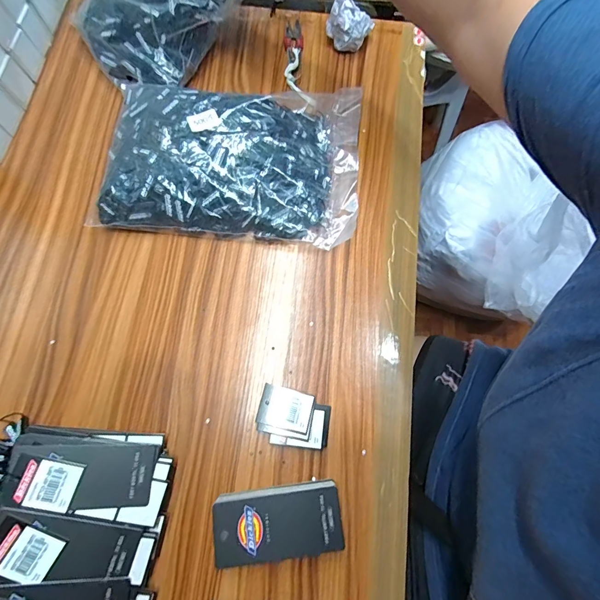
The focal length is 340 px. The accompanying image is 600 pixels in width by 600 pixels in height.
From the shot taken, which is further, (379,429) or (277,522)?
(379,429)

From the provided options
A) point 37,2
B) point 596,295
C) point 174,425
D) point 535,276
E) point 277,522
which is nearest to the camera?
point 596,295

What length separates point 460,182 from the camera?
2.889ft

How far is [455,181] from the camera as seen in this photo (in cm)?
88.5

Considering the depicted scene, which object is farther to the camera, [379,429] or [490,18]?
[379,429]

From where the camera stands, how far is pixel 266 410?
332 millimetres

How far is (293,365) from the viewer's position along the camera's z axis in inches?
13.75

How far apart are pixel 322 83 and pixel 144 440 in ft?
1.54

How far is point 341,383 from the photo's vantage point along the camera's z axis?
0.34 m

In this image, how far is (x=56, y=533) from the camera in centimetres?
27.0

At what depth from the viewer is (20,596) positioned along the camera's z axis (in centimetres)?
25.6

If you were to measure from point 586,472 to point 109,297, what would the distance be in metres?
0.41

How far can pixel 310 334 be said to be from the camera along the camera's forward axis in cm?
35.5

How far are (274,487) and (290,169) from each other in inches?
12.64

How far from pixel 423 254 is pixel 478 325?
507 mm

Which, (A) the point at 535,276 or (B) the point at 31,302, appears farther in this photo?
(A) the point at 535,276

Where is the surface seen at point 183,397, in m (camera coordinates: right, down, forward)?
(-0.116, 0.098, 0.341)

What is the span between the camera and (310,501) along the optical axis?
295mm

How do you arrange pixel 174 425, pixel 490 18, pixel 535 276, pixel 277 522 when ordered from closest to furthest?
pixel 490 18, pixel 277 522, pixel 174 425, pixel 535 276

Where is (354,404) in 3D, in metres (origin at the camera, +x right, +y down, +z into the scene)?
(0.054, 0.105, 0.339)

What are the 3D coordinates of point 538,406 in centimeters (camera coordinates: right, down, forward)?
(15.4, 6.9, 22.0)

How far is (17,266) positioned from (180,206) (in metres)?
0.19

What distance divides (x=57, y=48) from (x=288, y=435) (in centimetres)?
56.6
